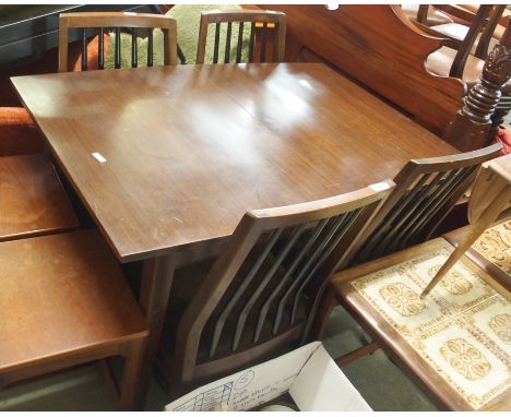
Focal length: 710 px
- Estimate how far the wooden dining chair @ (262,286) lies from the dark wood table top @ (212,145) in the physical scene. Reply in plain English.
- 0.43m
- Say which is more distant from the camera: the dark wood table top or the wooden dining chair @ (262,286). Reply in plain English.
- The dark wood table top is further away.
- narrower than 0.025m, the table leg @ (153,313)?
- nope
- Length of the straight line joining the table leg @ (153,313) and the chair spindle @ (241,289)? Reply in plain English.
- That's roughly 0.24m.
